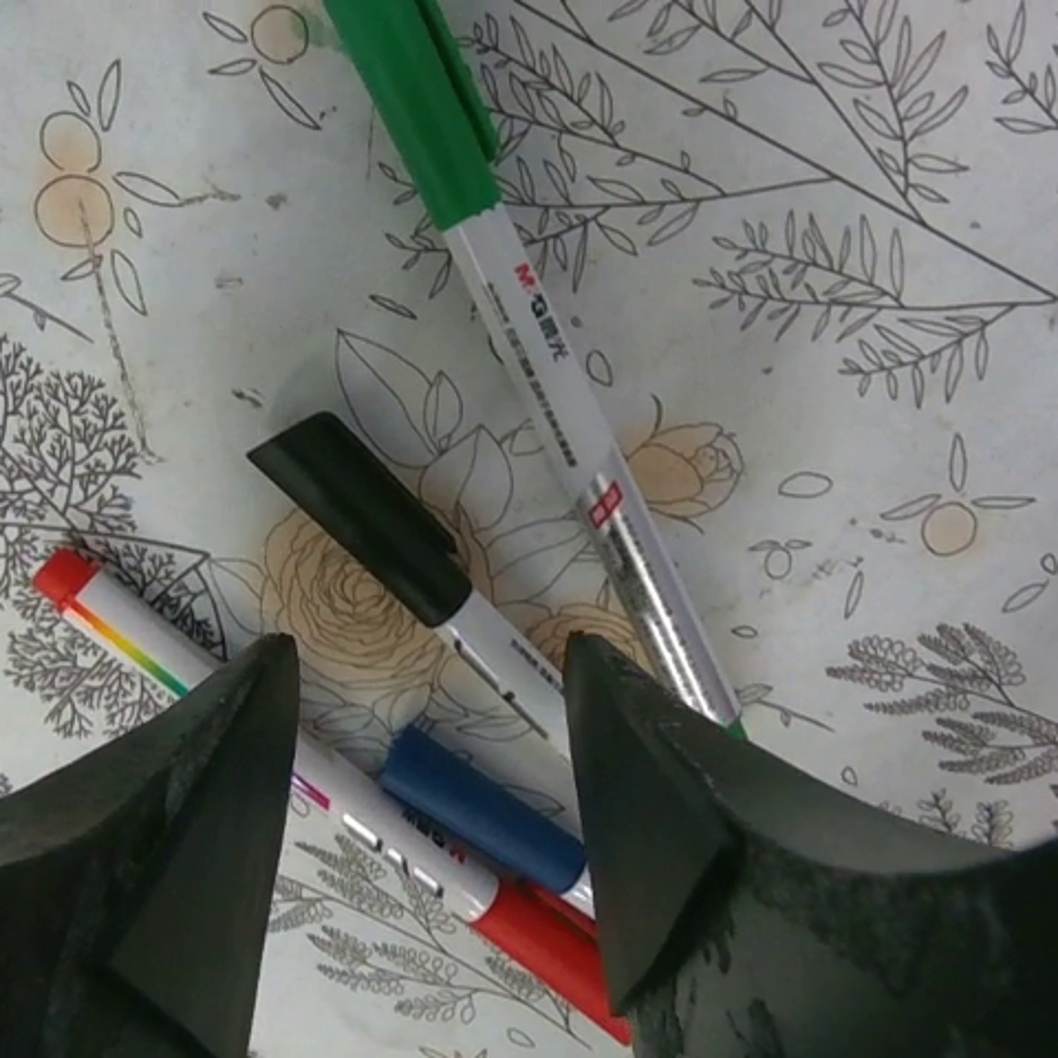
**Question:** Check whether the black cap near <331, 474> measures more than 30 mm from side to side.
**Answer:** No.

